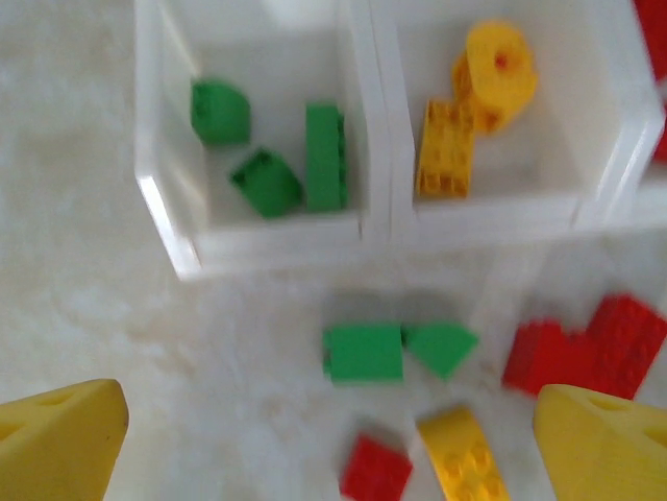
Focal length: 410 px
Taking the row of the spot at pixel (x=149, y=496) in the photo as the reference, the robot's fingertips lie above it.
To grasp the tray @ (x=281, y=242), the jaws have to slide left.
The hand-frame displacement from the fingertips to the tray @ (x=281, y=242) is 2.6 cm left, 2.1 cm down and 13.4 cm forward.
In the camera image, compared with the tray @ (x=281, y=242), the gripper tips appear lower.
